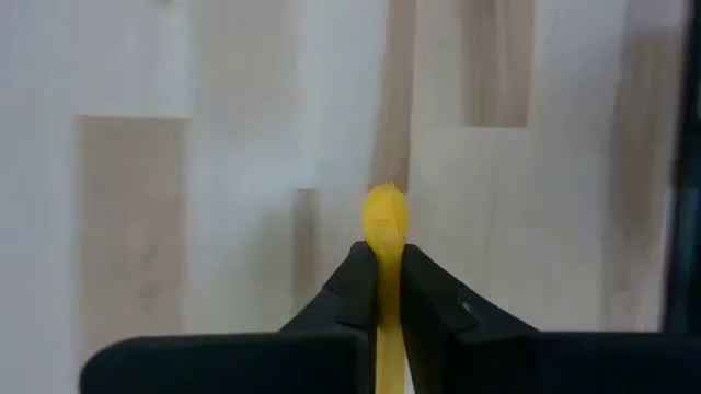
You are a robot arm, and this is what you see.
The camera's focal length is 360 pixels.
Can you tell if the spot at (126, 122) is more than 30 cm away from the camera? Answer: no
Range to the spot at (677, 316)? Answer: 13 cm
Tell me the distance from the viewpoint to the spot at (309, 347). Answer: 4 cm
the depth at the spot at (642, 177)? Answer: 13 cm
So how far away from us is the spot at (184, 277) in this picture? Answer: 14 cm
Looking at this photo, what's the depth of the spot at (504, 265)? Answer: 13 cm
Looking at this photo, what's the depth of the spot at (264, 16)? Answer: 13 cm
